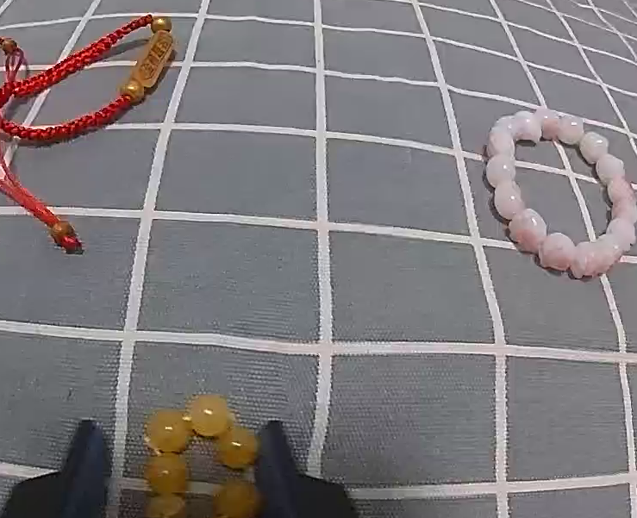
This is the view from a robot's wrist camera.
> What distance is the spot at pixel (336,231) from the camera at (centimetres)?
15 centimeters
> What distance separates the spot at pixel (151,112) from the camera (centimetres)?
17 centimeters
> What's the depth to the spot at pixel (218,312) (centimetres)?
13 centimeters
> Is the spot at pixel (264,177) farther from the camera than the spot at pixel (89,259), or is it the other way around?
The spot at pixel (264,177)
